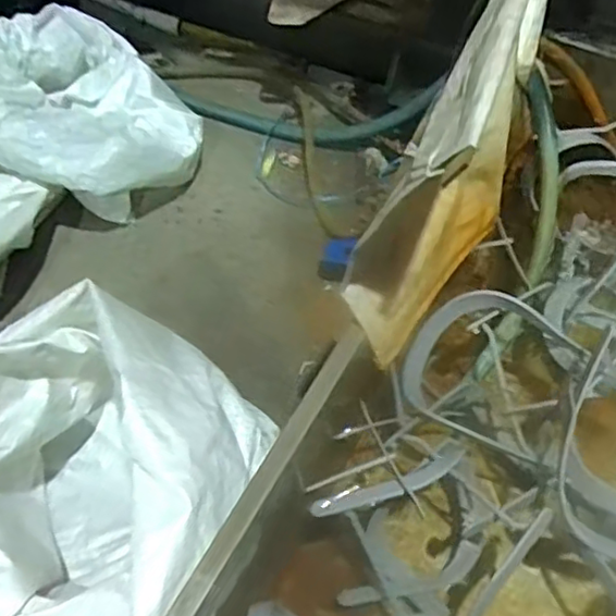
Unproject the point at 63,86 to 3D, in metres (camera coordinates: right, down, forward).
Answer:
(-0.367, -0.331, 1.126)

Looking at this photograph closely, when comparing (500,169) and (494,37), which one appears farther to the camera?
(500,169)

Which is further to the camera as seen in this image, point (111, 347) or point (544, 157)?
point (544, 157)

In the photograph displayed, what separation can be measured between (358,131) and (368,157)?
0.150 feet

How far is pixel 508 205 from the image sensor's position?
40.03 inches

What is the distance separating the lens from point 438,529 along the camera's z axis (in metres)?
0.800

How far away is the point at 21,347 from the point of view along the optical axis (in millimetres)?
725

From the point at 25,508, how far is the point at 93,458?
11.3cm

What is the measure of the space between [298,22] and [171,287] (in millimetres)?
437

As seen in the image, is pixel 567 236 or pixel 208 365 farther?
pixel 567 236

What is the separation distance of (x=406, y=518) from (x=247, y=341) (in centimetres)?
33.9

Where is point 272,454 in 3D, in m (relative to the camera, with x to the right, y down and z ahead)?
(-0.033, 0.135, 0.633)

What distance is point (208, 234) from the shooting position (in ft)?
3.727

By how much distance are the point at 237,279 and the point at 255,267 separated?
0.127 ft

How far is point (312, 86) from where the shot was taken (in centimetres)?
123.2

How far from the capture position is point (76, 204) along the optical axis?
1105mm

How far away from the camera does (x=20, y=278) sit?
42.09 inches

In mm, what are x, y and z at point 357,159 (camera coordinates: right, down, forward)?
(83, -241, 1168)

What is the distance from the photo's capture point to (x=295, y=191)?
119.0 centimetres

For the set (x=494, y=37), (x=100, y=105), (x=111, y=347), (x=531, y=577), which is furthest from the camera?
(x=100, y=105)

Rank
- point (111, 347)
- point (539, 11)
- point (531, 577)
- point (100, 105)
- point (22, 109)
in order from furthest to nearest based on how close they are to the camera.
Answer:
1. point (100, 105)
2. point (22, 109)
3. point (539, 11)
4. point (531, 577)
5. point (111, 347)

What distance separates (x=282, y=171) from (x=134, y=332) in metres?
0.557

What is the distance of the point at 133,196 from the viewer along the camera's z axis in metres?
1.112
